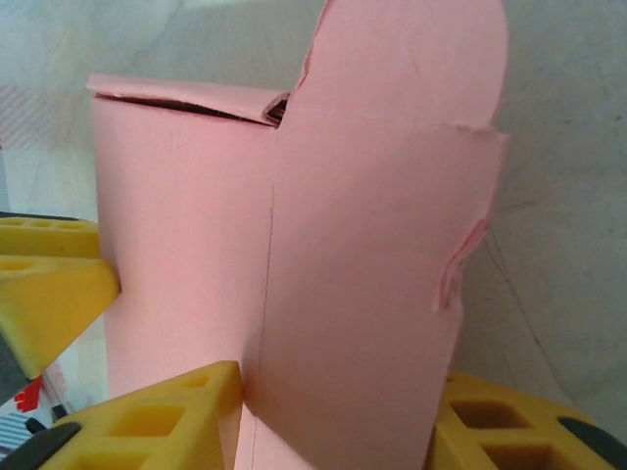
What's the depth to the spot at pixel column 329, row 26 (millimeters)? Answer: Approx. 65 millimeters.
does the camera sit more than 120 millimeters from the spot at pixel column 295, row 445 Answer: Nope.
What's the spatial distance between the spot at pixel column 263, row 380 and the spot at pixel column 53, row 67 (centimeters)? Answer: Approx. 31.8 centimeters.
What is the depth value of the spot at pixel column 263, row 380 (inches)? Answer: Approx. 3.4 inches.
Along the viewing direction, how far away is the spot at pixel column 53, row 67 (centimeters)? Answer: Approx. 29.0 centimeters.
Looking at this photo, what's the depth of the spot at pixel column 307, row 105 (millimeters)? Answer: Approx. 68 millimeters.
